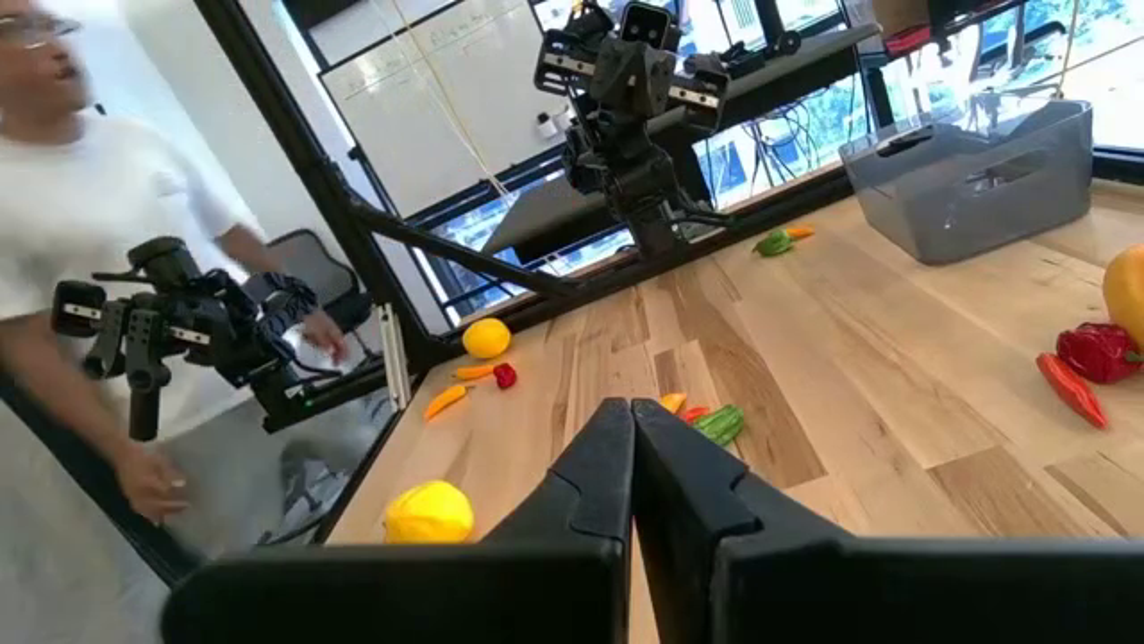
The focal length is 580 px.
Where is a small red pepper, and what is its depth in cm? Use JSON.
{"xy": [1098, 349], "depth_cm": 29.9}
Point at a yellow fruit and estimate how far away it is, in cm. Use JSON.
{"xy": [431, 510], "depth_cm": 39.4}
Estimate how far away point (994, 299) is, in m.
0.403
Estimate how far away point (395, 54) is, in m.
3.210
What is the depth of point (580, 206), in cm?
107.6
